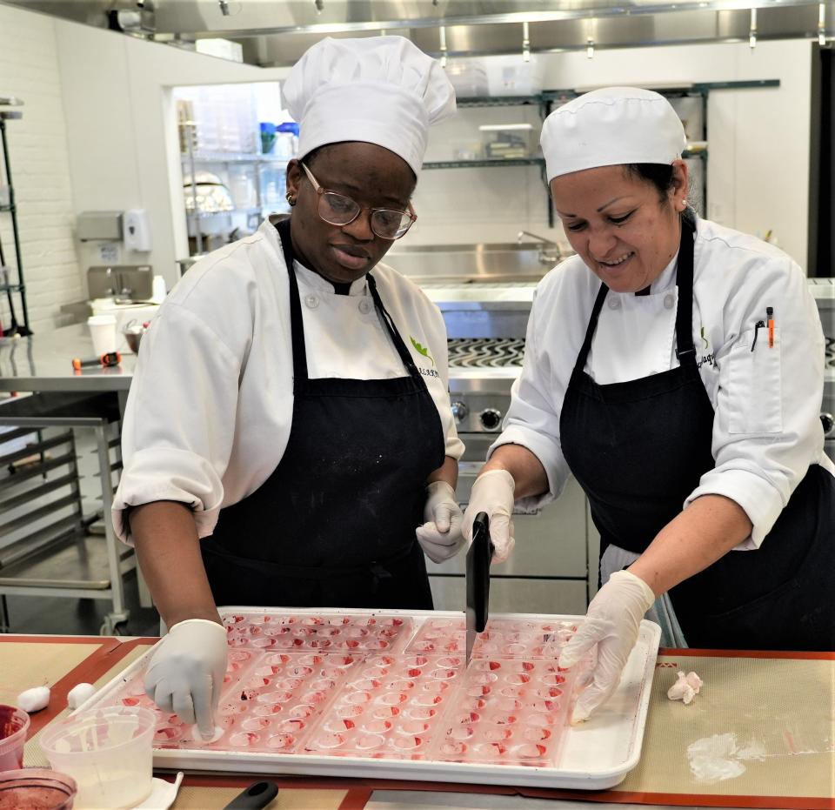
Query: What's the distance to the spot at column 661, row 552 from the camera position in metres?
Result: The camera is separated from the spot at column 661, row 552 by 1.94 m.
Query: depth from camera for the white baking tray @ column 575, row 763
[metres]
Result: By my estimate, the white baking tray @ column 575, row 763 is 1.73 m from the camera.
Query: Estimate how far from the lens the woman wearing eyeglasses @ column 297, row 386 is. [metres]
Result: In this image, the depth of the woman wearing eyeglasses @ column 297, row 386 is roughly 2.13 m.
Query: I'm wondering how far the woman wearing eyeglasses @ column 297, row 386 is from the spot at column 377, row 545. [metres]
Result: Taking depth into account, the spot at column 377, row 545 and the woman wearing eyeglasses @ column 297, row 386 are 0.28 m apart.
